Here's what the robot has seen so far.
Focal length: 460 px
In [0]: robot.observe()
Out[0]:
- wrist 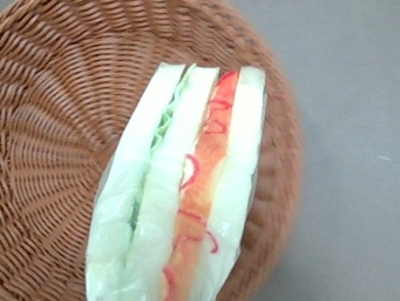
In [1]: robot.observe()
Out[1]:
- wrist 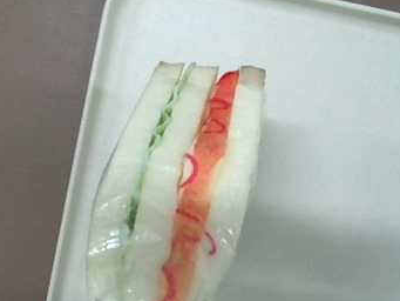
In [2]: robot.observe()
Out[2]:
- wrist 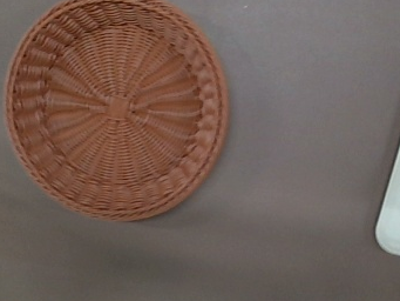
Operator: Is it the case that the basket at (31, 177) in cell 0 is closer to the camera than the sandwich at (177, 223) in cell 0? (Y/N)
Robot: N
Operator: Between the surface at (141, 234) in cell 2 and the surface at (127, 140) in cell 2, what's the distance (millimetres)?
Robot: approx. 139mm
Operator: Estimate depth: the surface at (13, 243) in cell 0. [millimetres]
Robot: approx. 386mm
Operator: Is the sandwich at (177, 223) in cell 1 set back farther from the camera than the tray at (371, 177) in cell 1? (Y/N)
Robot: N
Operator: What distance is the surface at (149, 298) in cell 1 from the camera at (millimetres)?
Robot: approx. 123mm
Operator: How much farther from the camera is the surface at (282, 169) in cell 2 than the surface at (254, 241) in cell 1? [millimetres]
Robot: 339mm
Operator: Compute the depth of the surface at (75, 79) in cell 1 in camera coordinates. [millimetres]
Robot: approx. 297mm
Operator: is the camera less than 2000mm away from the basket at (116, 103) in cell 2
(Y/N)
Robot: Y
